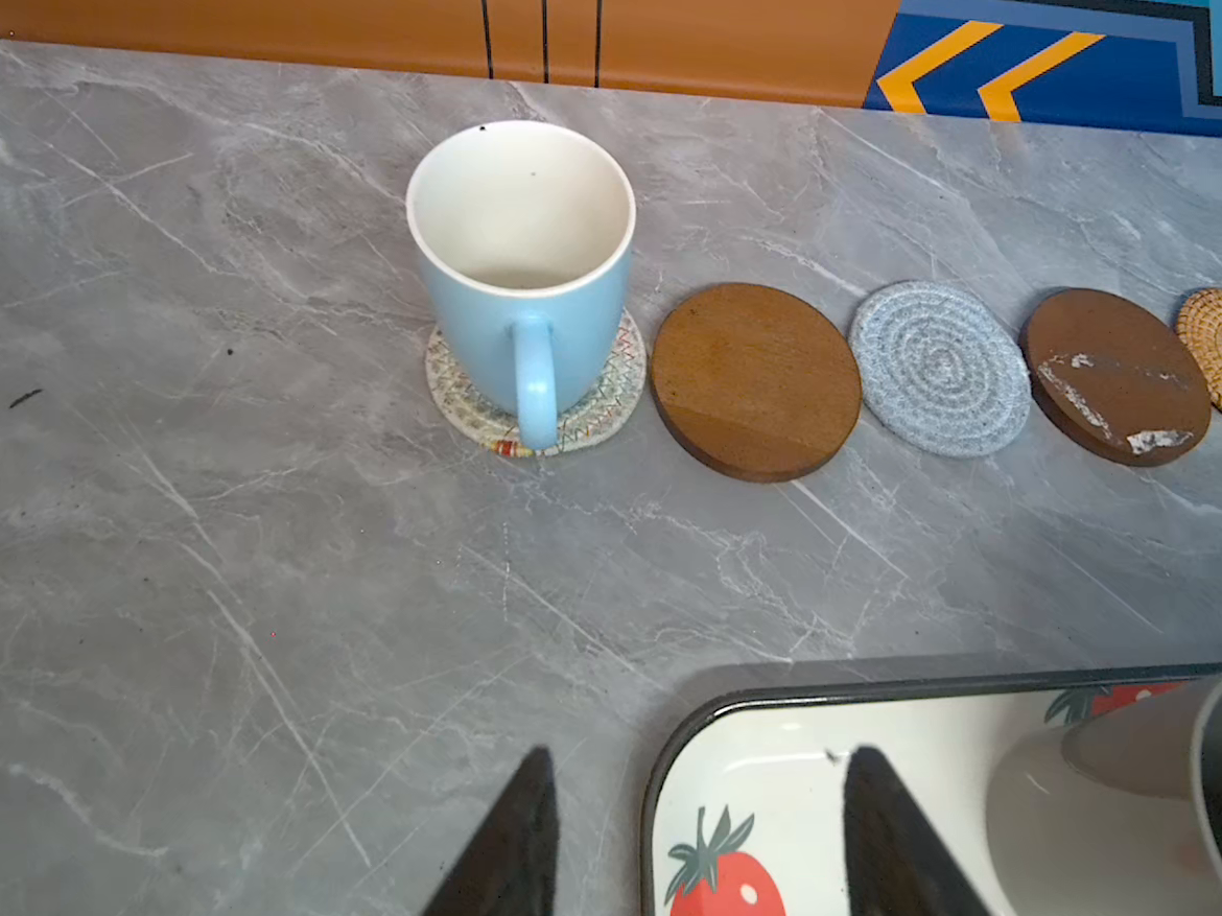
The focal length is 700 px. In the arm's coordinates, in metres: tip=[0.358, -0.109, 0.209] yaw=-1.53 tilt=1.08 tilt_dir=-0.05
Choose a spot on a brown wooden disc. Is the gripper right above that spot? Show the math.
Brown wooden disc: pixel (753, 363)
Where the gripper would land: (604, 870)
Error right in the picture ≈ 0.060 m
Error up in the picture ≈ 0.205 m
Picture right, in the arm's axes = (cos(yaw), sin(yaw)) = (cos(-1.53), sin(-1.53)) = (0.041, -0.999)
Picture up, in the arm's axes = (-sin(yaw), cos(yaw)) = (0.999, 0.041)
Move = error right * picture right + error up * picture up = 0.060 * (0.041, -0.999) + 0.205 * (0.999, 0.041) = (0.207, -0.052) m
New position = tip + move = (0.358, -0.109) + (0.207, -0.052) = (0.565, -0.161) m
Length of the move = sqrt(0.207^2 + (-0.052)^2) = 0.213 m
Lined up (within 0.02 m)? 0.213 >= 0.02, so no
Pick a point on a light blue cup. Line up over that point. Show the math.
Light blue cup: pixel (523, 211)
Where the gripper would land: (604, 870)
Error right in the picture ≈ -0.056 m
Error up in the picture ≈ 0.221 m
Picture right, in the arm's axes = (cos(yaw), sin(yaw)) = (cos(-1.53), sin(-1.53)) = (0.041, -0.999)
Picture up, in the arm's axes = (-sin(yaw), cos(yaw)) = (0.999, 0.041)
Move = error right * picture right + error up * picture up = -0.056 * (0.041, -0.999) + 0.221 * (0.999, 0.041) = (0.218, 0.065) m
New position = tip + move = (0.358, -0.109) + (0.218, 0.065) = (0.576, -0.044) m
Length of the move = sqrt(0.218^2 + 0.065^2) = 0.227 m
Lined up before moving (within 0.02 m)? 0.227 >= 0.02, so no
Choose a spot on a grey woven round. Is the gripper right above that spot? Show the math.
Grey woven round: pixel (934, 351)
Where the gripper would land: (604, 870)
Error right in the picture ≈ 0.165 m
Error up in the picture ≈ 0.227 m
Picture right, in the arm's axes = (cos(yaw), sin(yaw)) = (cos(-1.53), sin(-1.53)) = (0.041, -0.999)
Picture up, in the arm's axes = (-sin(yaw), cos(yaw)) = (0.999, 0.041)
Move = error right * picture right + error up * picture up = 0.165 * (0.041, -0.999) + 0.227 * (0.999, 0.041) = (0.234, -0.156) m
New position = tip + move = (0.358, -0.109) + (0.234, -0.156) = (0.592, -0.265) m
Length of the move = sqrt(0.234^2 + (-0.156)^2) = 0.281 m
Lined up (within 0.02 m)? 0.281 >= 0.02, so no
